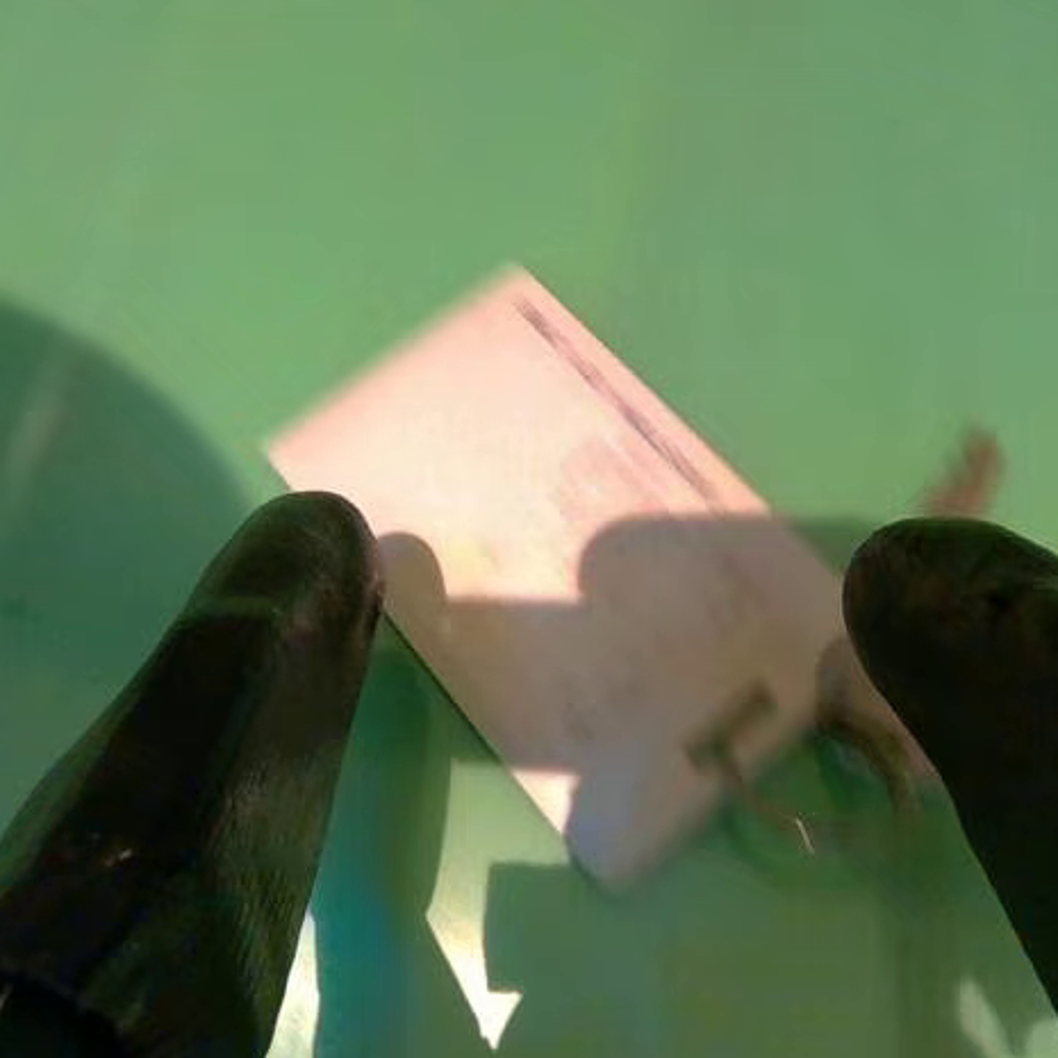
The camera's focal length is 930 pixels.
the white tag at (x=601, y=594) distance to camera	12.0 cm.
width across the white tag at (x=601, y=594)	4.9 cm.
